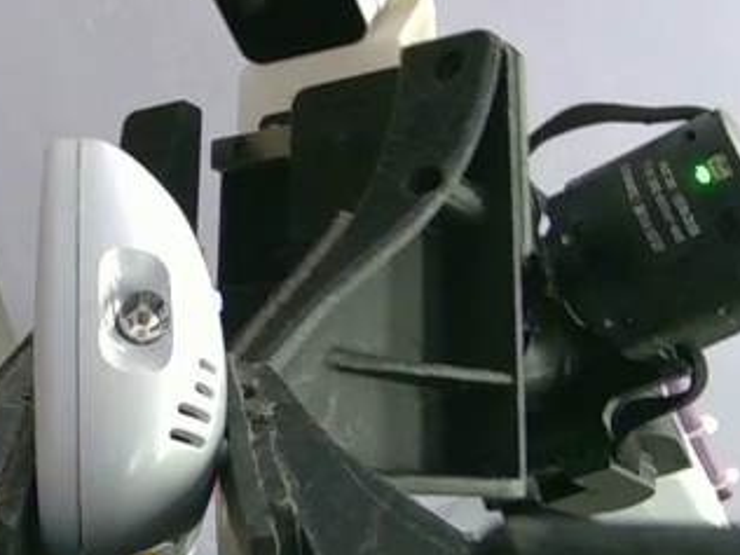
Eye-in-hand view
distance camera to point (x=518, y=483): 215 mm.
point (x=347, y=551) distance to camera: 77 mm.
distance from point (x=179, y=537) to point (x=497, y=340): 126 mm.
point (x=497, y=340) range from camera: 223 mm.
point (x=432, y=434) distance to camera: 216 mm.
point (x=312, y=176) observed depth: 255 mm.
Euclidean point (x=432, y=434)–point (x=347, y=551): 141 mm.
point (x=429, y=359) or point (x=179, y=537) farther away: Point (x=429, y=359).
